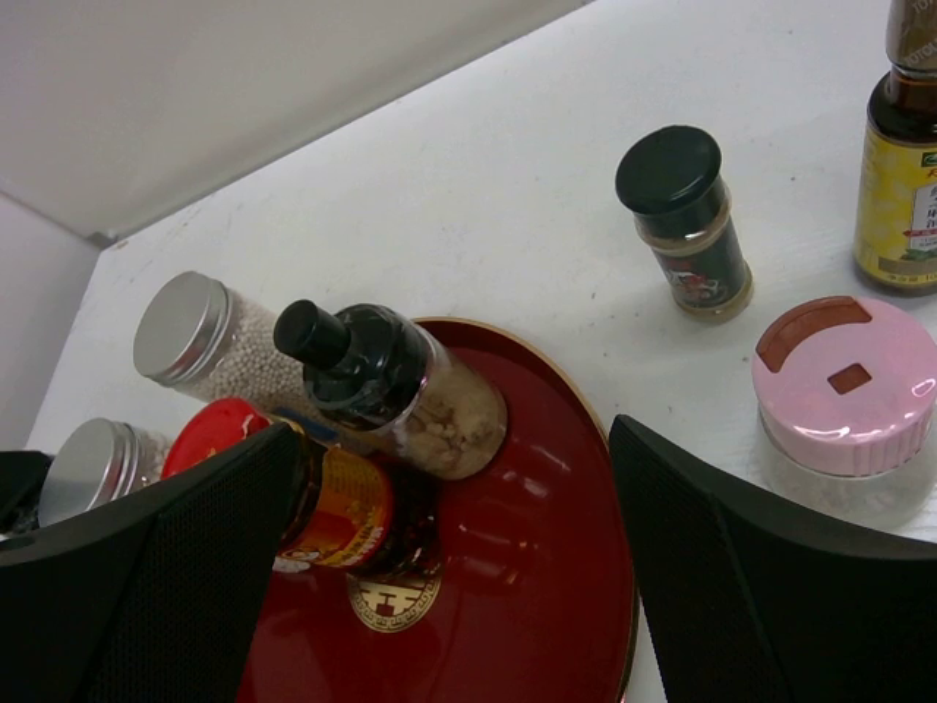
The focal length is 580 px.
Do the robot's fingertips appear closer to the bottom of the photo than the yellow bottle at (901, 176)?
Yes.
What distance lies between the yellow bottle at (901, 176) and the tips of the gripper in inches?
Roughly 7.1 inches.
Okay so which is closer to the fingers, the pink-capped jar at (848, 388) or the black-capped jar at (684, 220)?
The pink-capped jar sits closer.
